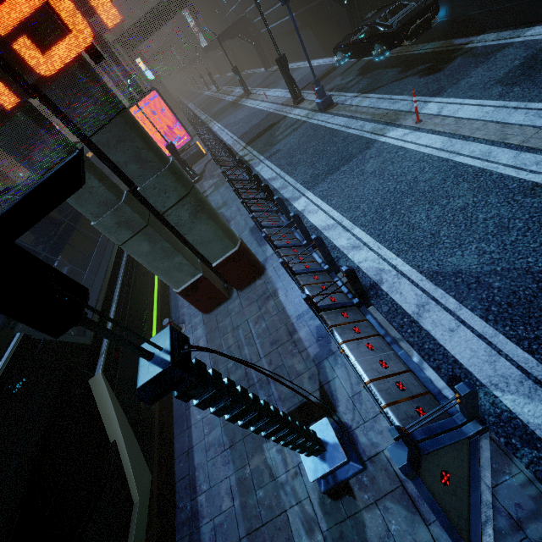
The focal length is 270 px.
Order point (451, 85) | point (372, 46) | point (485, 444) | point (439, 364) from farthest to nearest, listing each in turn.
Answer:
1. point (372, 46)
2. point (451, 85)
3. point (439, 364)
4. point (485, 444)

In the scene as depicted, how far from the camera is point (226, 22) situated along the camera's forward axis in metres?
32.8

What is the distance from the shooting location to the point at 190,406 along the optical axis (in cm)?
605

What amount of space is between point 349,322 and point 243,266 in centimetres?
339

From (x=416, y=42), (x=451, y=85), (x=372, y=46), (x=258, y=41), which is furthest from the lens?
(x=258, y=41)

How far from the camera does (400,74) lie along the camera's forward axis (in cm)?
1133

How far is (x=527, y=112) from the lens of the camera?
6.42 metres

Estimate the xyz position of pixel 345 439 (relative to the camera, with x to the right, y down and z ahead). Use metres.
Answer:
(1.02, 2.29, 3.67)

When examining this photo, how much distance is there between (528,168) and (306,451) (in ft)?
22.2

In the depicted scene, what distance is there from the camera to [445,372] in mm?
4023

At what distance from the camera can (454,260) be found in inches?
199

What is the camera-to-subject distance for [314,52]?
20.5m

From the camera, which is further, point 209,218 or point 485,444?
point 209,218

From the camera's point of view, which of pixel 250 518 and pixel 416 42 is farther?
pixel 416 42

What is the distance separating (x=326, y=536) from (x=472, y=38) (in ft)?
50.3

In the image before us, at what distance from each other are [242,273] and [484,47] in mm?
11269

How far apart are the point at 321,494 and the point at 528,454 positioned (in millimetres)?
2606

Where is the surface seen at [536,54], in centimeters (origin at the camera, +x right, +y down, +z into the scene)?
(743, -606, 759)

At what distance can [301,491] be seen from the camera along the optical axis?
13.1ft

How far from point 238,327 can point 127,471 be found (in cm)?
340

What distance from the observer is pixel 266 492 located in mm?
4238

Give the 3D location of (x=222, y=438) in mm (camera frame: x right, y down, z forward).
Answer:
(-932, 3202, 5188)

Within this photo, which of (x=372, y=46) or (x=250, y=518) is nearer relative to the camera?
(x=250, y=518)
